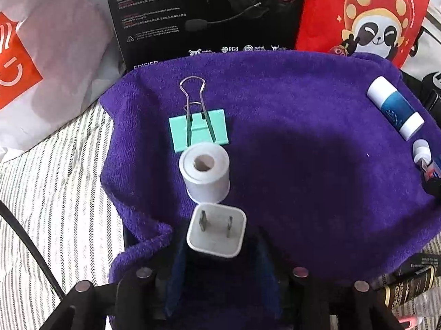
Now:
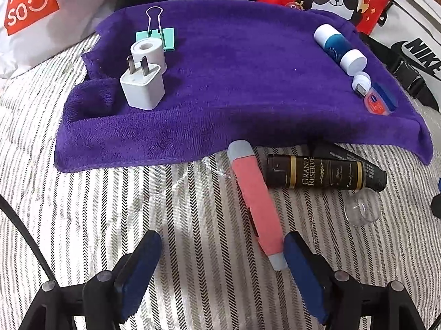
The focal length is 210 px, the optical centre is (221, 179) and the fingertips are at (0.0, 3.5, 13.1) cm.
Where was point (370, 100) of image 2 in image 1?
[431, 175]
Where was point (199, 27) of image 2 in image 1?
[245, 94]
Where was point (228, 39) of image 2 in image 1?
[287, 114]
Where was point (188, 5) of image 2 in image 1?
[228, 63]
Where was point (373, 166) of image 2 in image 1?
[438, 259]
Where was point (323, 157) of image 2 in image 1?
[406, 274]
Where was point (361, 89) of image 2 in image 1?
[423, 164]
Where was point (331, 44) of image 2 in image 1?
[389, 106]
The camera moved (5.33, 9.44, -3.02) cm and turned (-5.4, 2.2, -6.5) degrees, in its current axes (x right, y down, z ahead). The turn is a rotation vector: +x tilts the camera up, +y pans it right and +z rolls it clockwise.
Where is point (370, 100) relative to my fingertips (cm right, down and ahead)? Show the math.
In image 1: (431, 175)
Lens distortion: too large to triangulate
Depth by eye ≈ 17.4 cm
Right of the camera ≈ 16.2 cm
Down from the camera ≈ -8.7 cm
From the fingertips = (right, down, depth) − fingertips = (16.2, -8.7, 17.4) − (0.0, 3.5, 13.1) = (16.2, -12.2, 4.3) cm
If I closed now, would that point be between the fingertips? no
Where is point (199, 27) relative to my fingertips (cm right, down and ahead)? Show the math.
In image 1: (245, 94)
Lens distortion: too large to triangulate
Depth by eye ≈ 20.9 cm
Right of the camera ≈ -2.8 cm
Down from the camera ≈ -18.9 cm
From the fingertips = (right, down, depth) − fingertips = (-2.8, -18.9, 20.9) − (0.0, 3.5, 13.1) = (-2.8, -22.4, 7.8) cm
If I closed now, would that point be between the fingertips? no
